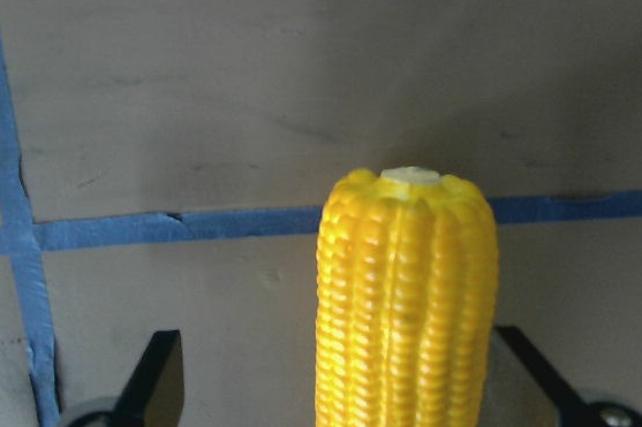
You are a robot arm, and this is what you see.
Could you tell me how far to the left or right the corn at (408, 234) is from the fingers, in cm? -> Right by 1.7 cm
